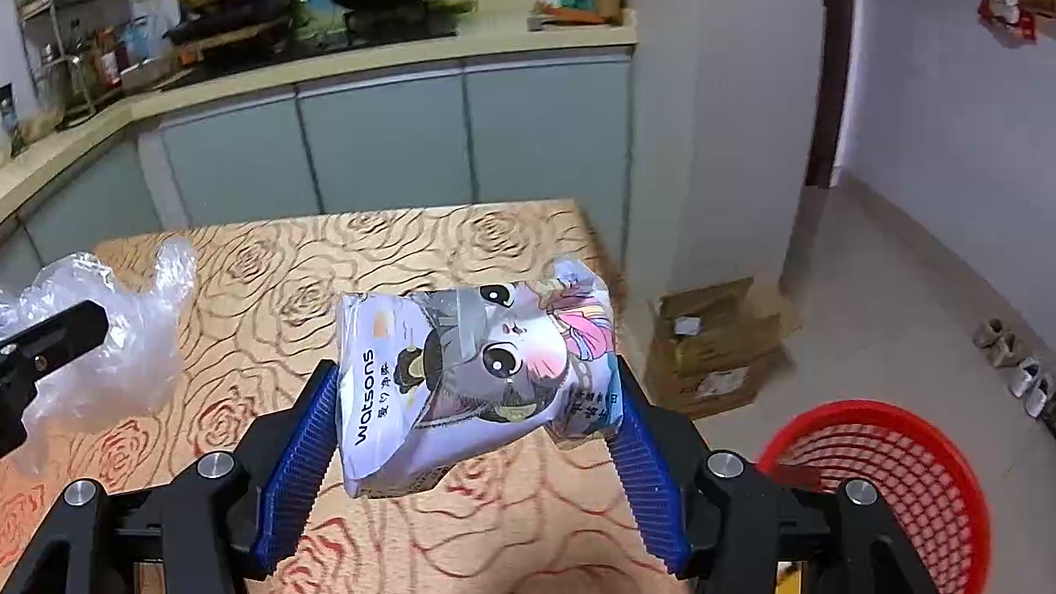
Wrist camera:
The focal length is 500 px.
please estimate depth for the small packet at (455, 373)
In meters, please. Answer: 0.095 meters from the camera.
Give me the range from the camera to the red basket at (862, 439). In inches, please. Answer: 10.3 inches or so.
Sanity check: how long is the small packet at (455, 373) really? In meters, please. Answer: About 0.059 meters.
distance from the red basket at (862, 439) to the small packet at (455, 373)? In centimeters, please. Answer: approx 35.7 centimeters
